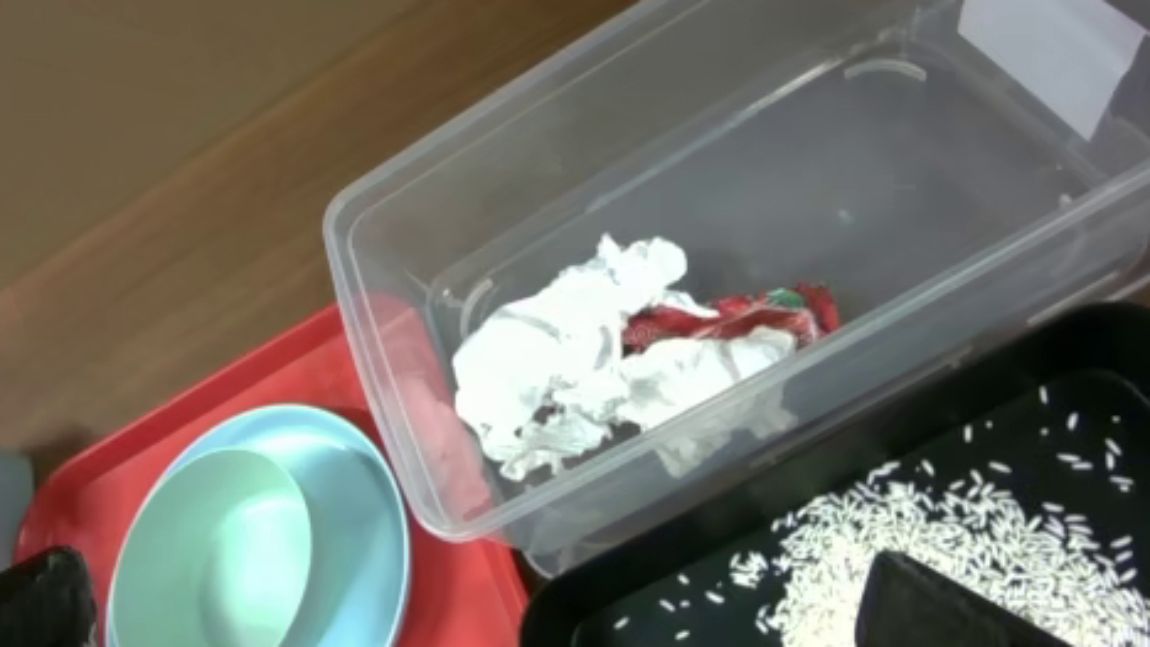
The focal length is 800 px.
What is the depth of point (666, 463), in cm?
30.2
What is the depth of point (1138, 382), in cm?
30.3
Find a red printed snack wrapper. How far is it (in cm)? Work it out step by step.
Position in the image: (796, 311)
Endpoints: (624, 345), (835, 311)
Size in pixels = √((835 − 624)² + (345 − 311)²) = 214 px
Actual size ≈ 9.2 cm
Depth = focal length × actual size ÷ size in pixels = 800 × 9.2 ÷ 214 = 34.4 cm
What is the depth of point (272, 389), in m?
0.48
